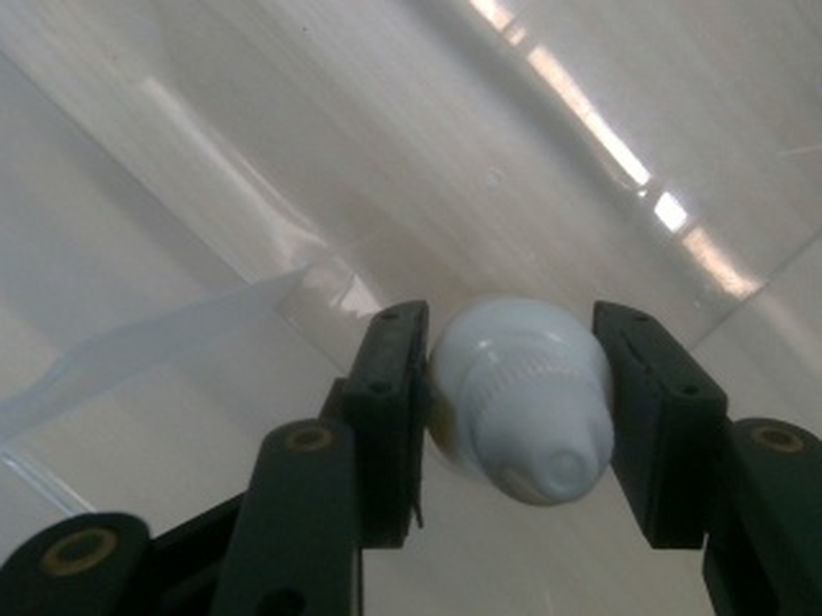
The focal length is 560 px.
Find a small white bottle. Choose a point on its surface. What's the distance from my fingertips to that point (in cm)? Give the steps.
Where the fingertips would meet: at (500, 340), depth: about 11.2 cm
Small white bottle: at (520, 365), depth: about 8.0 cm
Ahead = object depth - fingertip depth = 8.0 - 11.2 = -3.2 cm
Right of the fingertips: about 0.0 cm
Down from the fingertips: about 0.2 cm
Distance = sqrt(ahead^2 + right^2 + down^2) = sqrt((-3.2)^2 + 0.0^2 + 0.2^2) = 3.2 cm
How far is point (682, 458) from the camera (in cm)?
7.4
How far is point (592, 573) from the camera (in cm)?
17.4
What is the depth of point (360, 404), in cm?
7.4
